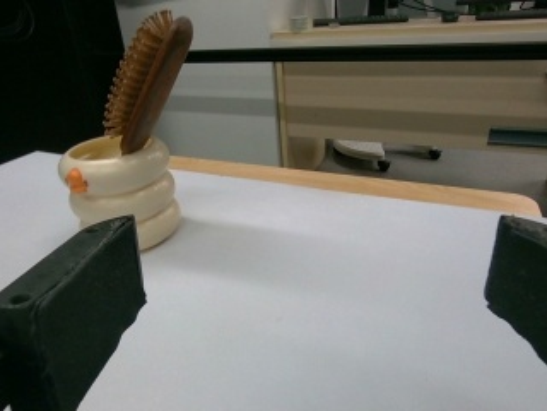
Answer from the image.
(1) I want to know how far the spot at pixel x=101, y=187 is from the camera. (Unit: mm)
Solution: The spot at pixel x=101, y=187 sits about 331 mm away.
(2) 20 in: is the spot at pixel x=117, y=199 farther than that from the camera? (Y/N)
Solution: N
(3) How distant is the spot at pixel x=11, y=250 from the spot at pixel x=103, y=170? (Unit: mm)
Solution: About 165 mm.
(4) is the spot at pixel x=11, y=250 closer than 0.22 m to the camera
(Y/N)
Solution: N
